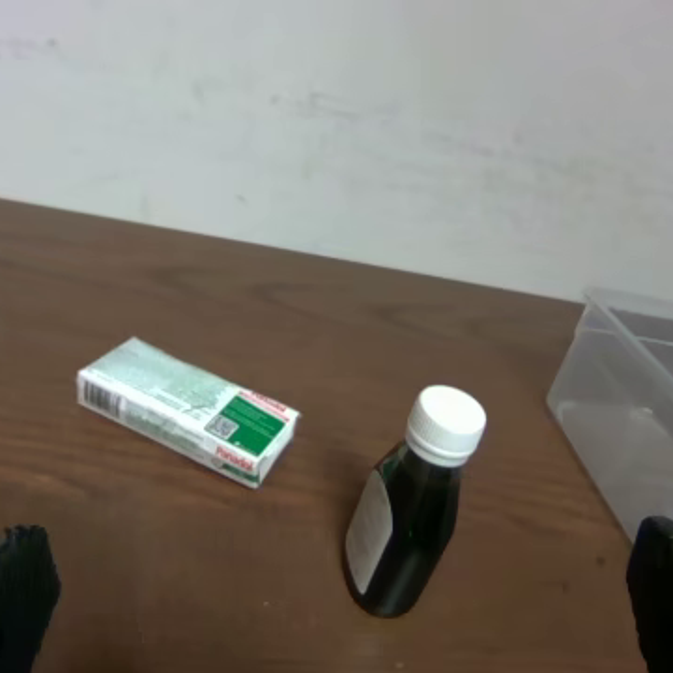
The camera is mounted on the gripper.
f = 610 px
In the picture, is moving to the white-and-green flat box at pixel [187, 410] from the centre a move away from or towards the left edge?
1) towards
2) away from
1
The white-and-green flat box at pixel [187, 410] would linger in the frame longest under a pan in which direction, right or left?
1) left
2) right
1
